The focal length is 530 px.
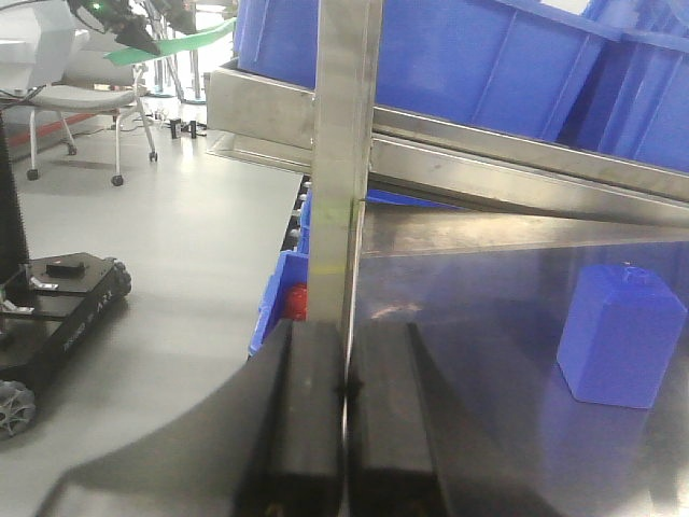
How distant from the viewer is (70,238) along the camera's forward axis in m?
2.04

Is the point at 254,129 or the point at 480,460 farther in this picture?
the point at 254,129

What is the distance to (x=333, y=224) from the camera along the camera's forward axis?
1.790 feet

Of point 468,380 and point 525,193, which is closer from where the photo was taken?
point 468,380

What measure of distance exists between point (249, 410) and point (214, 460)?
0.01 meters

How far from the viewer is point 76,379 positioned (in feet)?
4.60

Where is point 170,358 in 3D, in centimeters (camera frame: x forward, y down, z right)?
(151.3, 35.0, -44.7)

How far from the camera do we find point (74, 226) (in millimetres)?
2127

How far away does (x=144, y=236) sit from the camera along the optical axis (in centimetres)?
208.6

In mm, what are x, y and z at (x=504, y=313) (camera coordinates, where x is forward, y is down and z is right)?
(402, 60, 131)

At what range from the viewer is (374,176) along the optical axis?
2.069 ft

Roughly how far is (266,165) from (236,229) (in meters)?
1.57

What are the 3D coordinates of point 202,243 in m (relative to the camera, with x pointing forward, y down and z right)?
(2.050, 0.038, -0.485)

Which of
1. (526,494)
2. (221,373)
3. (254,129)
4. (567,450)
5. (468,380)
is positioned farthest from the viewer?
(221,373)

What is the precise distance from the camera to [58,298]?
5.025 ft

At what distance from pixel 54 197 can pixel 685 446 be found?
8.320ft

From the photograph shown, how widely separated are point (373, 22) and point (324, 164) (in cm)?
15.5

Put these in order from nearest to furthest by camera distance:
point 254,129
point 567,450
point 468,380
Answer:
point 567,450 < point 468,380 < point 254,129

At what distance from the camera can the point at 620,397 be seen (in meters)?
0.31

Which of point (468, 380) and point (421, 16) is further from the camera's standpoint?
point (421, 16)

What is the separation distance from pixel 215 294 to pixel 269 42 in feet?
4.16

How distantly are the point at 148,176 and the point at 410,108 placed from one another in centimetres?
223.3

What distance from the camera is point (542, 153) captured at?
2.166 feet
